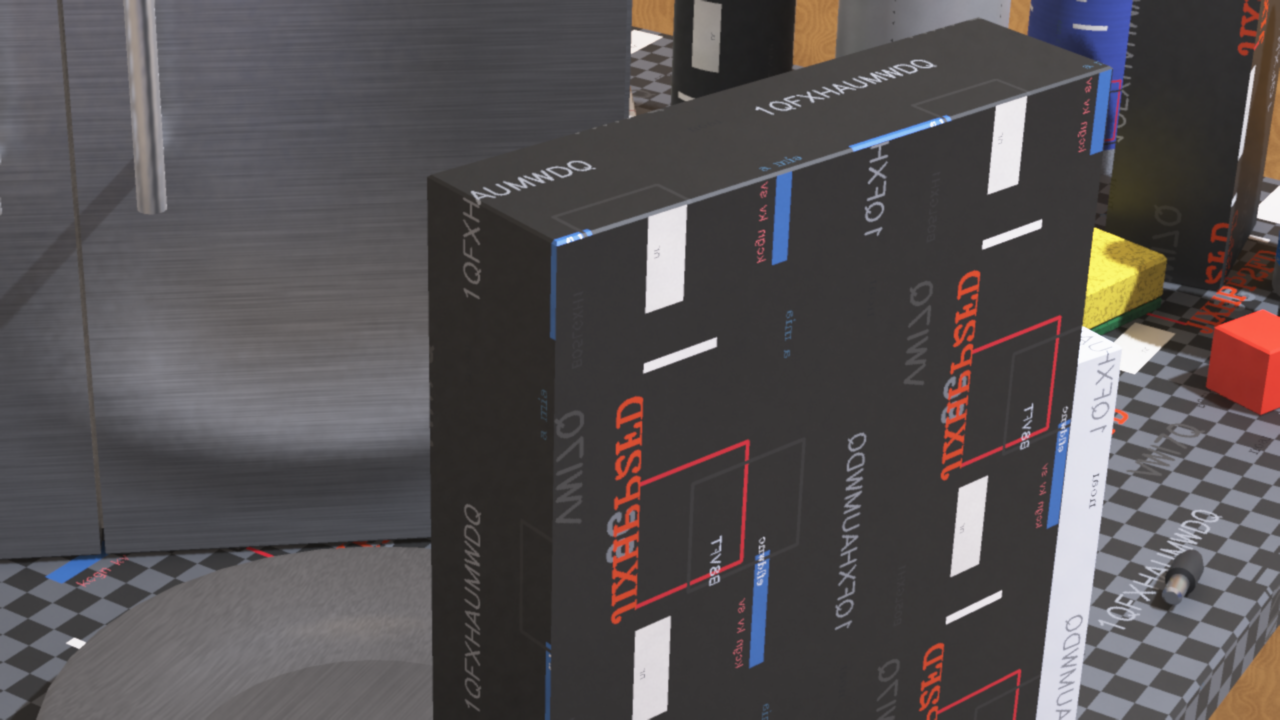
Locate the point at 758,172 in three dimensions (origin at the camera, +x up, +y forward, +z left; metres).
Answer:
(0.050, 0.689, -0.032)

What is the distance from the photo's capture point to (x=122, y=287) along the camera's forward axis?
1.00 m

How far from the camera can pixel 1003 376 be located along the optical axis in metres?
0.79

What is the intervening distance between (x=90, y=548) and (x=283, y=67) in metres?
0.22

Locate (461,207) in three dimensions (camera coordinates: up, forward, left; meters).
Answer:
(0.040, 0.674, 0.047)

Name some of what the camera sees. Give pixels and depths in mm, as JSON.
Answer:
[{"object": "plug", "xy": [1182, 576], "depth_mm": 1043}]

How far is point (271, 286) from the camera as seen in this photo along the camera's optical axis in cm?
100.6

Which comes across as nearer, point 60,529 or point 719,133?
point 719,133

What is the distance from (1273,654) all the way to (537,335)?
1.24 meters

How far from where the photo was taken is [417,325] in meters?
1.02

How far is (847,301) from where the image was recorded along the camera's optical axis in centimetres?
72.9

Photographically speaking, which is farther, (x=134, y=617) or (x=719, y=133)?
(x=134, y=617)

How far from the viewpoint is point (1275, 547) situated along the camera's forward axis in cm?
108.5

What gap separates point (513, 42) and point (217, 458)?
0.694 feet

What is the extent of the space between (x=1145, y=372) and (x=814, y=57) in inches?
24.82

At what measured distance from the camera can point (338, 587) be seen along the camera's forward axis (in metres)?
1.00

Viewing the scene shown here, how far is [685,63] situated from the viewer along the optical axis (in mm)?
1387

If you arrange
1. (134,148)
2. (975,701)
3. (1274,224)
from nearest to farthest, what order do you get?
(975,701) < (134,148) < (1274,224)
